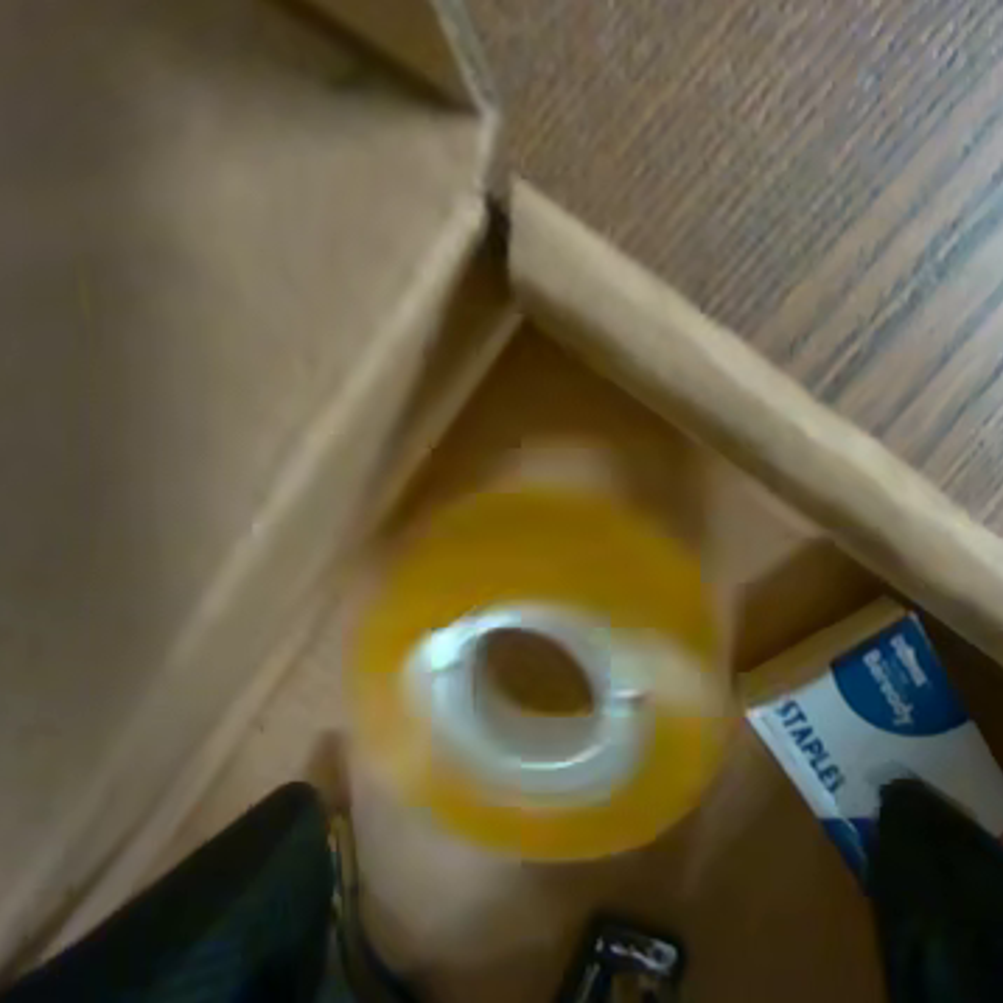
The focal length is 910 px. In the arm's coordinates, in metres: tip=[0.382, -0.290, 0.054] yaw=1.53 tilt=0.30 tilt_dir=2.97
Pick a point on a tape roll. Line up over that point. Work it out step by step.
Tape roll: at (539, 690)
Going straight down, the gripper lands at: (595, 690)
Offset right in the image: about -0.008 m
Offset up in the image: about -0.001 m
Image right, in the arm's axes = (cos(yaw), sin(yaw)) = (cos(1.53), sin(1.53)) = (0.041, 0.999)
Image up, in the arm's axes = (-sin(yaw), cos(yaw)) = (-0.999, 0.041)
Move = offset right * image right + offset up * image up = -0.008 * (0.041, 0.999) + (-0.001) * (-0.999, 0.041) = (0.001, -0.008) m
Goal = tip + move = (0.382, -0.290) + (0.001, -0.008) = (0.383, -0.298) m
Distance to move = sqrt(0.001^2 + (-0.008)^2) = 0.008 m
Lined up before the move (within 0.02 m)? 0.008 < 0.02, so yes
